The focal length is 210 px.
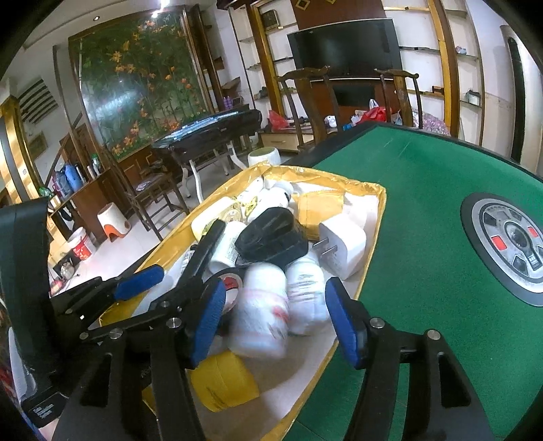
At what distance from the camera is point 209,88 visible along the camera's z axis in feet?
8.364

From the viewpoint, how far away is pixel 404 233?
19.6 cm

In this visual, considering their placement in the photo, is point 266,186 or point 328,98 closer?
point 266,186

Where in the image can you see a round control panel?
(512, 244)

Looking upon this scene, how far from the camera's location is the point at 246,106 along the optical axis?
2.732 m

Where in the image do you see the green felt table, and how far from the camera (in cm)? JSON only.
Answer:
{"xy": [424, 203], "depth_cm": 22.6}

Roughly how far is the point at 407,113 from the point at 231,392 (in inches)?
63.44

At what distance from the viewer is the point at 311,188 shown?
25.3cm

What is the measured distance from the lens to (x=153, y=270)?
6.12 inches

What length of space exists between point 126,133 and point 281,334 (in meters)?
2.797

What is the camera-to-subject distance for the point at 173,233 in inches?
7.82

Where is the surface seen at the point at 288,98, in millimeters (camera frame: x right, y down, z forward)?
(96, -788, 1080)

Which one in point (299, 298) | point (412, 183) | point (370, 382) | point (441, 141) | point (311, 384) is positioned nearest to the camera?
point (370, 382)

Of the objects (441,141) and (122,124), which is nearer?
(441,141)

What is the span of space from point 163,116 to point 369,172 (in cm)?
283.9

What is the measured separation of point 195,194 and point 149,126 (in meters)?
1.211

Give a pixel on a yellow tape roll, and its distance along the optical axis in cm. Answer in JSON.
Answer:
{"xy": [223, 379], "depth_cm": 9.5}

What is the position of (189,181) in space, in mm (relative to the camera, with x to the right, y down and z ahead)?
(-1022, -592, 2371)

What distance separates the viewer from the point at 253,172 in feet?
0.910

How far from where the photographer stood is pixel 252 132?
165.3 cm
